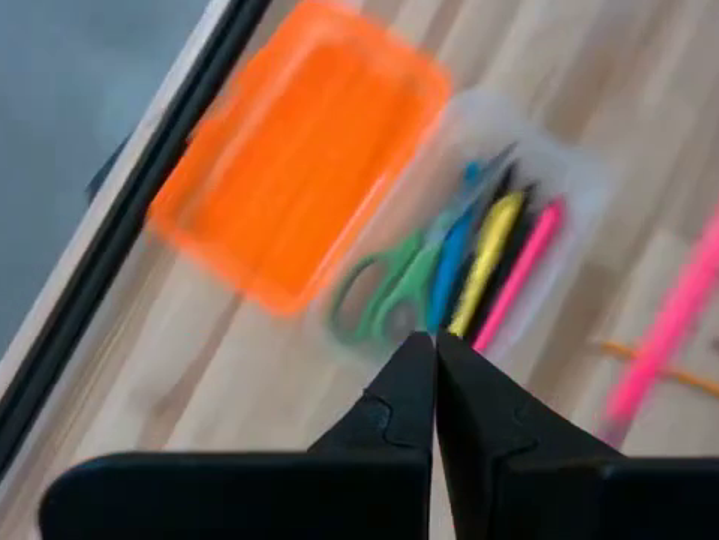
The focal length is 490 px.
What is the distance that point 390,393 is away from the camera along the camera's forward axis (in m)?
0.074

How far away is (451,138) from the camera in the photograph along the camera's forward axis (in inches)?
14.98

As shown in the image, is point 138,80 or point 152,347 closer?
point 152,347

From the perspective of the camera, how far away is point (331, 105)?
384 millimetres

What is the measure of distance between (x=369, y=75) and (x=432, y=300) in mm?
184

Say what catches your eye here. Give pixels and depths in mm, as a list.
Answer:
- pink pen (526, 270): 359 mm
- yellow marker (489, 255): 353 mm
- green-handled scissors (384, 290): 354 mm
- blue pen (454, 261): 355 mm

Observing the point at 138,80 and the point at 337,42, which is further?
the point at 138,80

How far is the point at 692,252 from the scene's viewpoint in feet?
1.199

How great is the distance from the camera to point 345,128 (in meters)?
0.382

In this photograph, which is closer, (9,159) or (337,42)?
(337,42)

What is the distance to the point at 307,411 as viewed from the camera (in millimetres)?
363

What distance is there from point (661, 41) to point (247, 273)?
387 millimetres

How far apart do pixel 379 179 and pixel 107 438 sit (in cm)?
27.9

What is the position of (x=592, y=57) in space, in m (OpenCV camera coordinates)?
(0.192, -0.175, 0.386)

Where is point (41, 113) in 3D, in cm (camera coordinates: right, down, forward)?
(-66.9, -33.0, 106.8)

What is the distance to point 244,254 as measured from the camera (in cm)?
37.3

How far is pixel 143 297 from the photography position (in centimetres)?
37.7

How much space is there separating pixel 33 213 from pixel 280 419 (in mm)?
948
